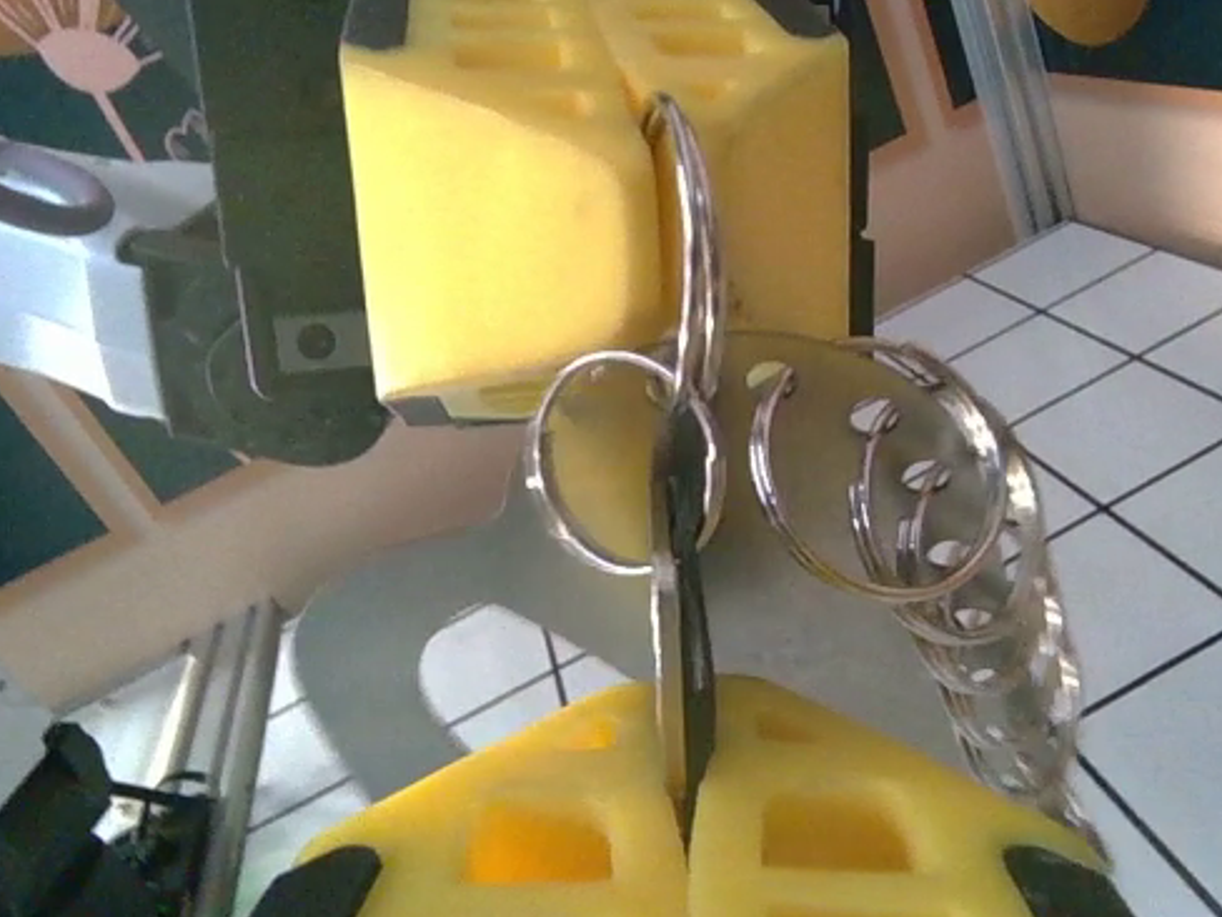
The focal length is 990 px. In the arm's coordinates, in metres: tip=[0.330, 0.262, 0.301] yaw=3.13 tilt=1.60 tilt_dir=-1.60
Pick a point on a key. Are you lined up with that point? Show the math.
Key: pixel (672, 620)
Spot straight below the gripper: (687, 741)
Gap right in the image ≈ 0.006 m
Gap up in the image ≈ -0.008 m, after correcting for the viewing angle (in raw pixels, the point is above the landing spot)
Image right, in the arm's axes = (cos(yaw), sin(yaw)) = (cos(3.13), sin(3.13)) = (-1.000, 0.012)
Image up, in the arm's axes = (-sin(yaw), cos(yaw)) = (-0.012, -1.000)
Move = gap right × image right + gap up × image up = 0.006 × (-1.000, 0.012) + (-0.008) × (-0.012, -1.000) = (-0.006, 0.008) m
New position = tip + move = (0.330, 0.262) + (-0.006, 0.008) = (0.324, 0.270) m
Length of the move = √((-0.006)² + 0.008²) = 0.010 m
Lined up (within 0.02 m)? 0.010 < 0.02, so yes
